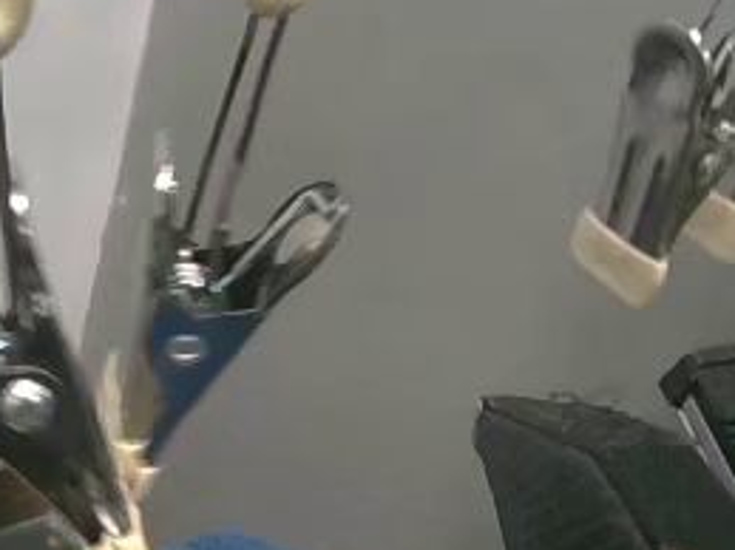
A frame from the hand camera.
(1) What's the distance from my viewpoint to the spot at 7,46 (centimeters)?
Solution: 13.2 centimeters
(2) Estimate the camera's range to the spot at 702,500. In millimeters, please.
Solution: 82 millimeters
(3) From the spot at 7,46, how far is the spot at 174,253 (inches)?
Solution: 1.3 inches
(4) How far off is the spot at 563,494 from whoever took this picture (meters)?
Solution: 0.092 meters
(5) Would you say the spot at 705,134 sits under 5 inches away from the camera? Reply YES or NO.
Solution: NO
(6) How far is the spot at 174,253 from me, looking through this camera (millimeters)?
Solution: 148 millimeters
